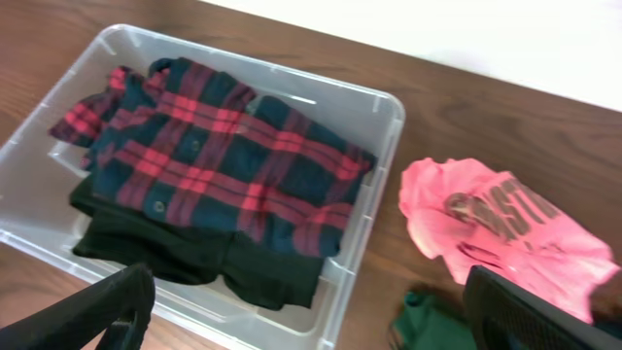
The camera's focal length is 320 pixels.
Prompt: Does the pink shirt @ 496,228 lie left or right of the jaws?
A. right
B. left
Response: A

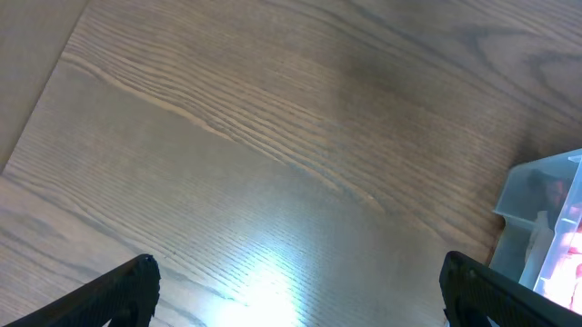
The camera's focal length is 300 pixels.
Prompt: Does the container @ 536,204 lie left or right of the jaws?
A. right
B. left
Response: A

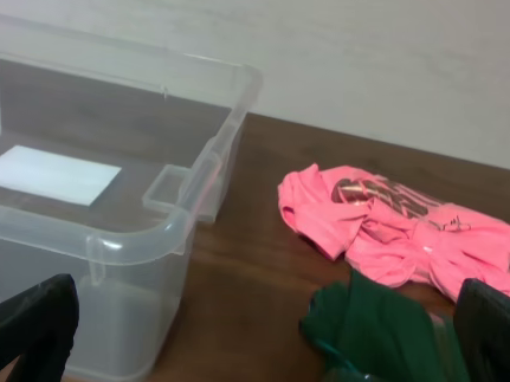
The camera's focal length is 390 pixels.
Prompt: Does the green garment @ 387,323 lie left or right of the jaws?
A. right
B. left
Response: A

